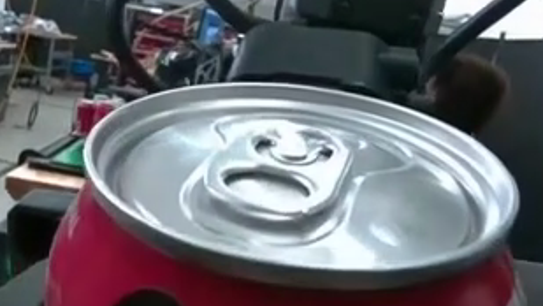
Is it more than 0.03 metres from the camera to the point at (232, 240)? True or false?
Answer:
True.
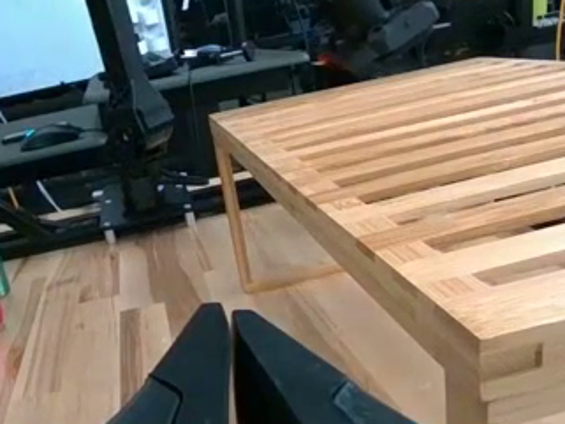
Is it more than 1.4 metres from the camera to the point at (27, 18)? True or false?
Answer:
True.
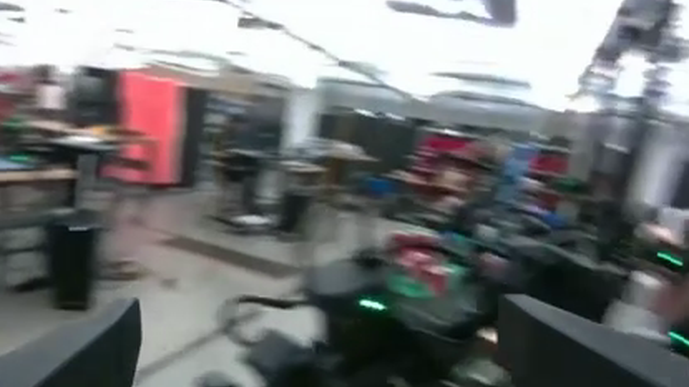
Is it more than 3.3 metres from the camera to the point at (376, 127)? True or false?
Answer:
True.
